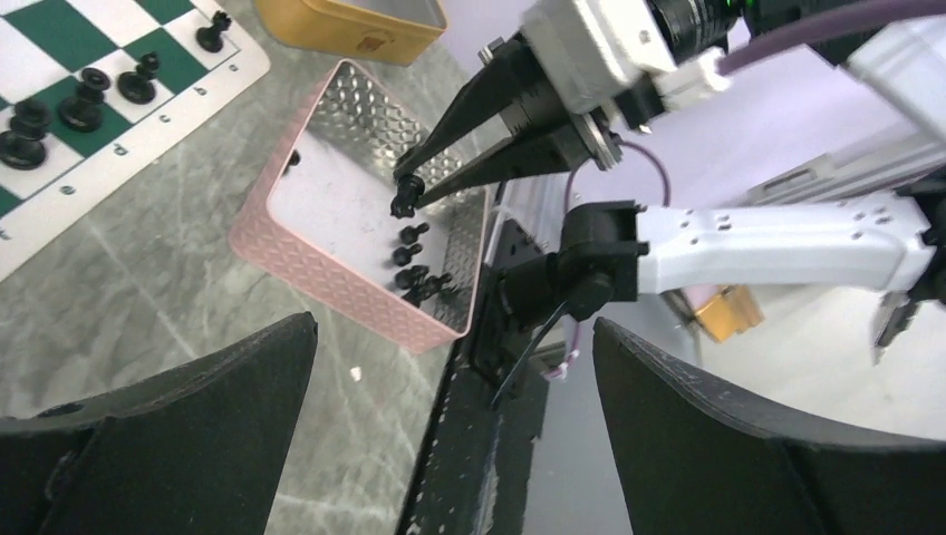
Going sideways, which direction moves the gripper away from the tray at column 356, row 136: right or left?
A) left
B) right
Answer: B
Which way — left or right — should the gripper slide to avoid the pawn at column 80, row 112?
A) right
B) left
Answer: A
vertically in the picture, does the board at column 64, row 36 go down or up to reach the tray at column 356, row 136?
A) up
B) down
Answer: B
